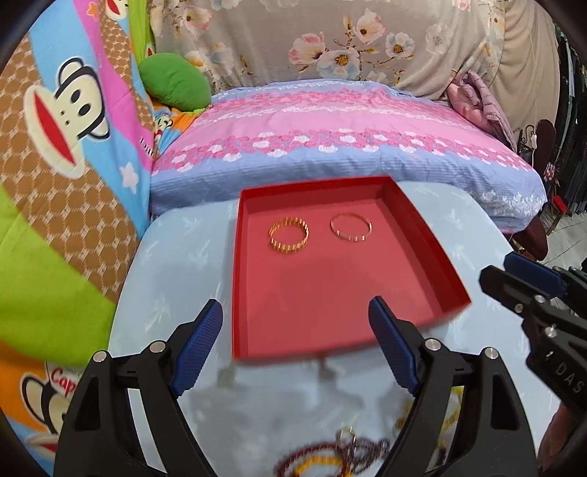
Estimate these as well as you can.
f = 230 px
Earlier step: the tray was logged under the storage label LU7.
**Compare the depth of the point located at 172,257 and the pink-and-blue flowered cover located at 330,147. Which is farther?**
pink-and-blue flowered cover

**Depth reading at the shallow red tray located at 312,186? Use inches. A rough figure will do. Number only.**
13

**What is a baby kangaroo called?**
A joey

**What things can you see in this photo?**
There is a red tray with two rings in it, a glossy pale table, beaded bands, a bed with a flowered cover, a green cushion, a floral curtain, a colourful cartoon-print fabric and black gripper parts.

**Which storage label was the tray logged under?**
LU7

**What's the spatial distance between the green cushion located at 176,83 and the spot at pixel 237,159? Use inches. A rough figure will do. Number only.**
21

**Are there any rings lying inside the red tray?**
Yes, two ring-shaped items are lying inside it.

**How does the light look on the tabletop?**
Bright, with many small glossy reflections

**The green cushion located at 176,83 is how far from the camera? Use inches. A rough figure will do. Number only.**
23

